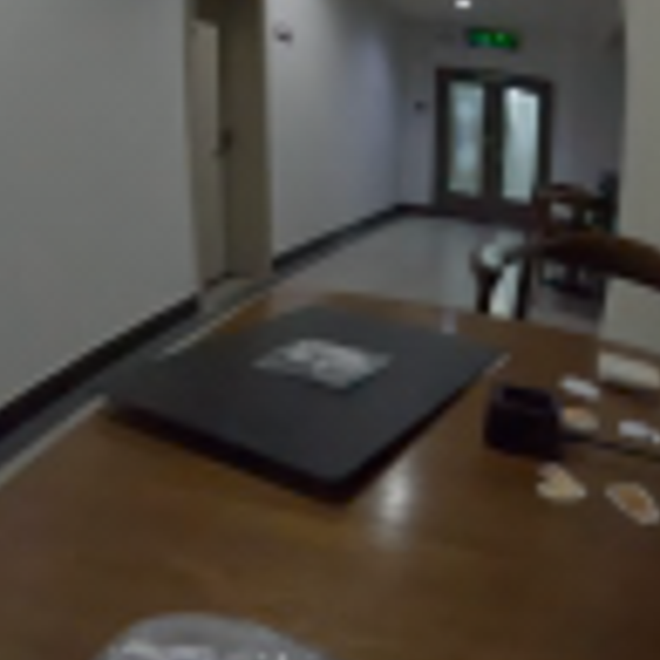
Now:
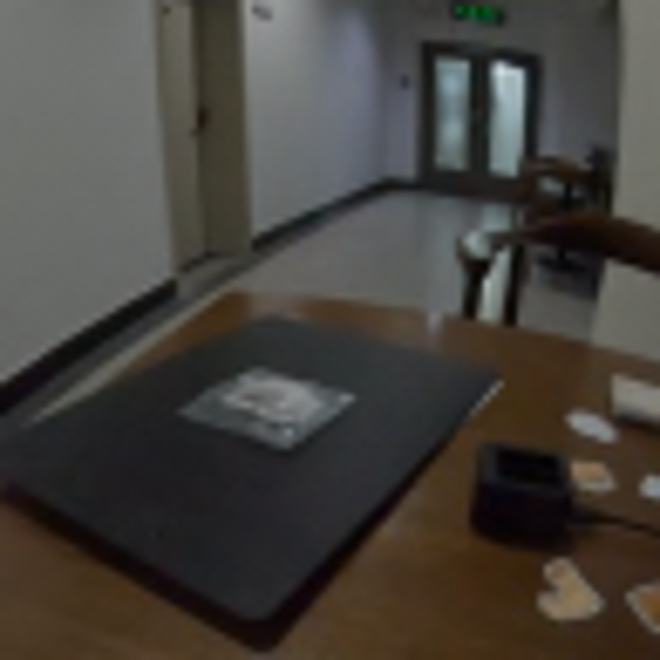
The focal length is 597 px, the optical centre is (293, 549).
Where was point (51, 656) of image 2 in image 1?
[170, 512]
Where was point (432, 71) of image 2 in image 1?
[447, 97]
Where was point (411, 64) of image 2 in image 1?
[427, 90]
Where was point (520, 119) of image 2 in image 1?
[533, 145]
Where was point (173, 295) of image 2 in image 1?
[197, 310]
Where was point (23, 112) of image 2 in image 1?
[61, 125]
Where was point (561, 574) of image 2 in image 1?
[553, 473]
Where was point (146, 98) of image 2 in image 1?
[175, 118]
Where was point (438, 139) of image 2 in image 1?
[453, 165]
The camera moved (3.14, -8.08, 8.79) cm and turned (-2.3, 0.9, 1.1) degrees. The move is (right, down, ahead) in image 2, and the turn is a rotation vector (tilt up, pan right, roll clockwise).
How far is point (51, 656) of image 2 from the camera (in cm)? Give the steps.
Match in image 1: (170, 512)
Lens distortion: too large to triangulate
Depth by eye ≈ 24.5 cm
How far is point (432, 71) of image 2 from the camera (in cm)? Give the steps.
Match in image 1: (447, 97)
Lens distortion: too large to triangulate
Depth by eye ≈ 471.7 cm
